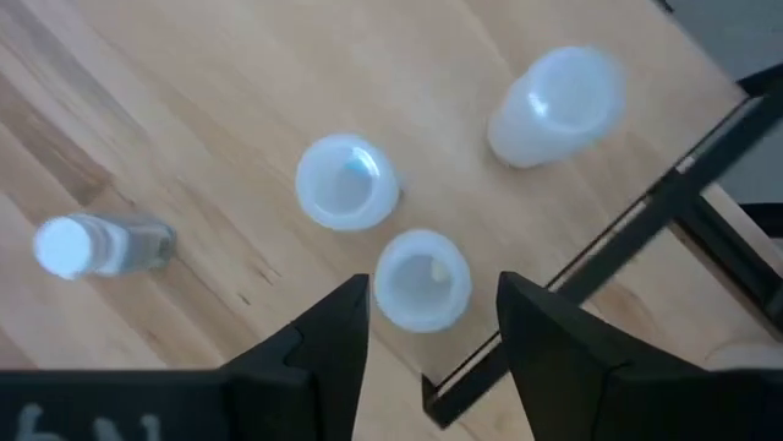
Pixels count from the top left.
Question: Under the rule 'ignore the others unless it is the farther of it and the small white-capped bottle @ [91, 245] from the lens', is the others ignored?
Answer: Yes

Question: Sideways bump of the small white-capped bottle @ [91, 245] with the gripper: leading edge is left or right, camera view?
Answer: Left

Question: If the others and the small white-capped bottle @ [91, 245] were both pushed leftward across the camera's view, which of the small white-capped bottle @ [91, 245] or the others would be in the lead?
Answer: The small white-capped bottle

Question: Under the convention that brightness falls off with distance from the lens in a depth image, which object shows up more dimly, the others or the small white-capped bottle @ [91, 245]?
Answer: The small white-capped bottle

